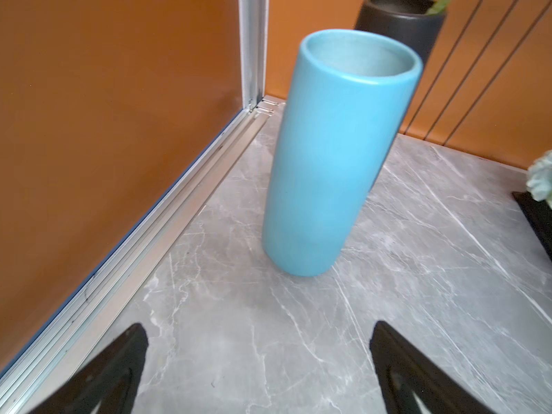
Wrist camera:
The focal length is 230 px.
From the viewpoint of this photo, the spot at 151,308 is 25 cm away.
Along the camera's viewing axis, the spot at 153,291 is 26 cm out.
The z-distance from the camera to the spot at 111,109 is 26 cm.
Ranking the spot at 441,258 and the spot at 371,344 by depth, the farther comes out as the spot at 441,258.
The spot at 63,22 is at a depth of 19 cm.
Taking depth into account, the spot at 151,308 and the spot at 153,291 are 2 cm apart.
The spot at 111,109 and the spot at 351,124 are 27 cm apart.
